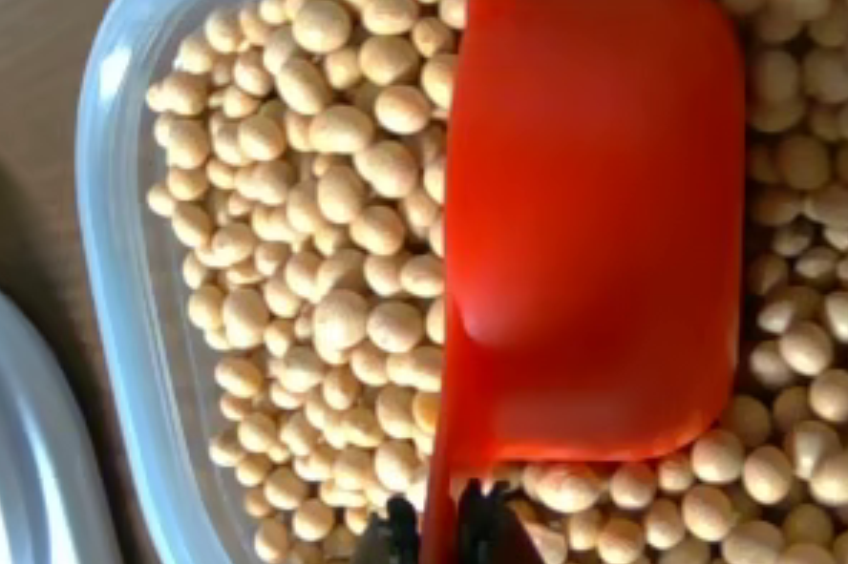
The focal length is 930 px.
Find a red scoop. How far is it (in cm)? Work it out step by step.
Position in the image: (591, 219)
Opposite edges: (449, 281), (738, 300)
Span in pixels = sqrt((738 - 449)^2 + (300 - 281)^2) = 290 px
Physical span: about 3.1 cm
Distance = focal length * physical span / span in pixels = 930 * 3.1 / 290 = 9.9 cm
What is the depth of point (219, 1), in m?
0.13
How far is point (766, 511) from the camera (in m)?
0.11
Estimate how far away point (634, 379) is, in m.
0.10
